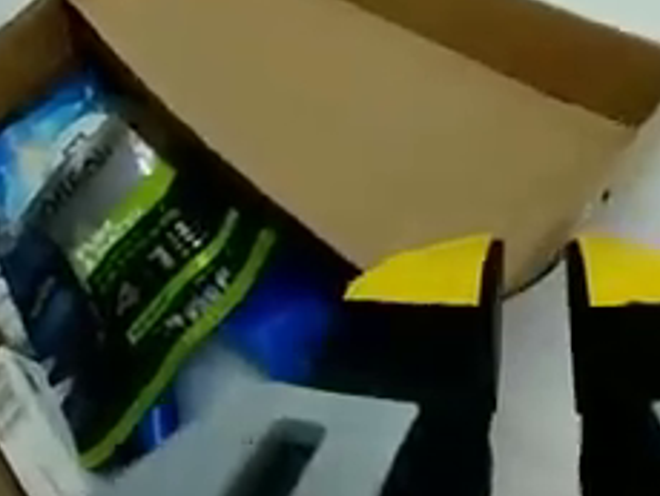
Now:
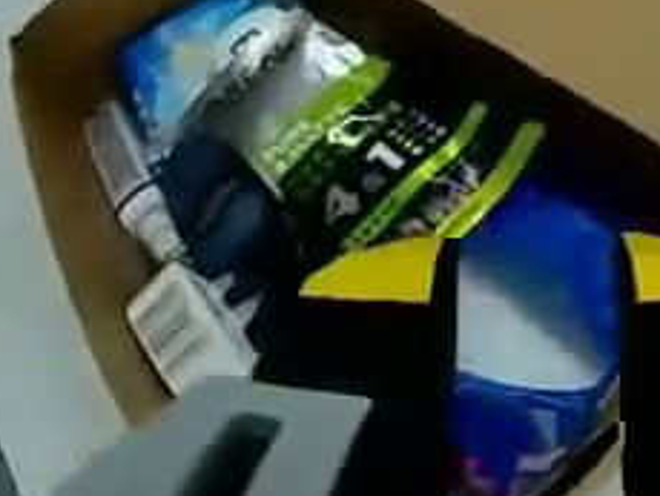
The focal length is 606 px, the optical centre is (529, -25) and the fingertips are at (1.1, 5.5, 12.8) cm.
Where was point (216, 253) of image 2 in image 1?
[43, 339]
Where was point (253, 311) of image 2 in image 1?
[71, 387]
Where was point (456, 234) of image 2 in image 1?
[205, 332]
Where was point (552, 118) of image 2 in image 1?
[281, 229]
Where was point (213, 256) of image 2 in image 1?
[42, 341]
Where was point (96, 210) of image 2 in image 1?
out of view
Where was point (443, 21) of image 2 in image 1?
[195, 137]
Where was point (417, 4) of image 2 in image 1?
[179, 119]
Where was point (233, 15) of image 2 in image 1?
[69, 119]
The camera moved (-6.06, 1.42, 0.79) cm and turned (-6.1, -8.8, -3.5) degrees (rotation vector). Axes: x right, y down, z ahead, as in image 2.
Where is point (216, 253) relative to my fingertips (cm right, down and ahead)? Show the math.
Same point in image 1: (43, 339)
Lens distortion: too large to triangulate
Estimated depth ≈ 17.7 cm
Right of the camera ≈ -11.1 cm
Down from the camera ≈ 9.9 cm
From the fingertips = (right, down, depth) − fingertips = (-11.1, 9.9, 17.7) − (1.1, 5.5, 12.8) = (-12.2, 4.4, 4.9) cm
If I closed now, would that point be between the fingertips? no
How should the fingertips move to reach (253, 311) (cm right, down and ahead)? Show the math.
Same point in image 1: (71, 387)
Lens distortion: too large to triangulate
Estimated depth ≈ 15.7 cm
Right of the camera ≈ -8.8 cm
Down from the camera ≈ 10.7 cm
From the fingertips = (right, down, depth) − fingertips = (-8.8, 10.7, 15.7) − (1.1, 5.5, 12.8) = (-9.9, 5.2, 2.9) cm
If I closed now, would that point be between the fingertips? no
